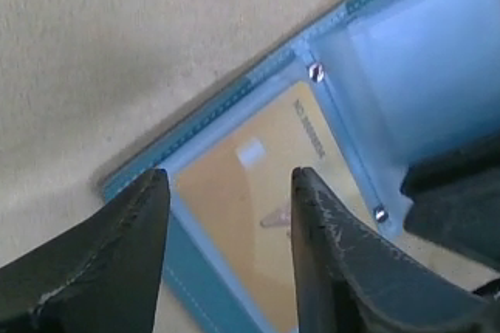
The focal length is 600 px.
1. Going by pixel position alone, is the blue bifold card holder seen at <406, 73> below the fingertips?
No.
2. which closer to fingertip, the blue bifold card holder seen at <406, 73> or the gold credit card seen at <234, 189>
The gold credit card.
